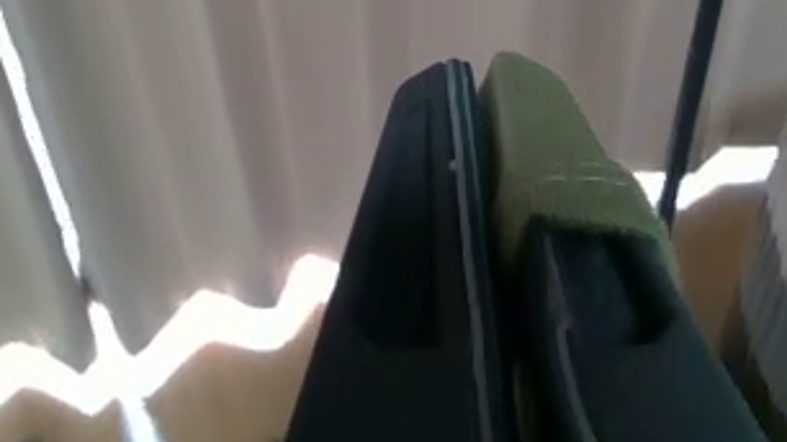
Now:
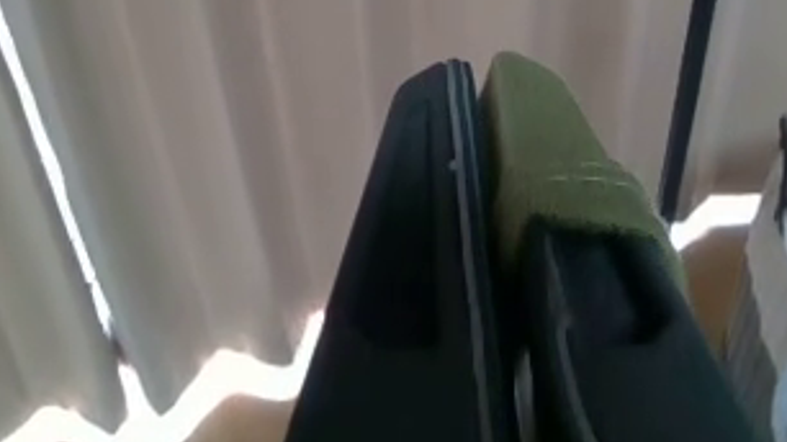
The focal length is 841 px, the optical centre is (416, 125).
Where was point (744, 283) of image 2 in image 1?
[762, 224]
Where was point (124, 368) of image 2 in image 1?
[94, 305]
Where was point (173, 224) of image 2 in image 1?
[149, 148]
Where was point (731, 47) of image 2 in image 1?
out of view
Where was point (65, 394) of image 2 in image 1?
[30, 328]
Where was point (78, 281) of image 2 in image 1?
[45, 213]
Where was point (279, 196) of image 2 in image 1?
[264, 121]
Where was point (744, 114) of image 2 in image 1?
[760, 58]
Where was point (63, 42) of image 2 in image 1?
out of view
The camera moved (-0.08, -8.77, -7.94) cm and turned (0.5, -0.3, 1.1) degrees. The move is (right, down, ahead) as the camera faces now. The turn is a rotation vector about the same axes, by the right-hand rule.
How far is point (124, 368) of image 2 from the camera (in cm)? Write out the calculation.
In image 1: (94, 305)
Lens distortion: small
Corrected for the turn = (94, 305) rotated by (-0.5, 0.3, -1.1) degrees = (102, 318)
Shift in y = 318 − 368 = -50 px
Pixels from centre = 318 − 125 = 193 px
Depth = (focal length × move down − pixels from centre × move ahead) ÷ shift = (841 × (-8.77) − 193 × (-7.94)) ÷ (-50) = (-7375.57 − (-1532.42)) ÷ (-50) = -5843.15 ÷ (-50) = 116.9 cm
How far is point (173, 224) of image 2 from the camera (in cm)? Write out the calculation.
In image 1: (149, 148)
Lens distortion: small
Corrected for the turn = (149, 148) rotated by (-0.5, 0.3, -1.1) degrees = (154, 160)
Shift in y = 160 − 224 = -64 px
Pixels from centre = 160 − 125 = 35 px
Depth = (focal length × move down − pixels from centre × move ahead) ÷ shift = (841 × (-8.77) − 35 × (-7.94)) ÷ (-64) = (-7375.57 − (-277.9)) ÷ (-64) = -7097.67 ÷ (-64) = 110.9 cm
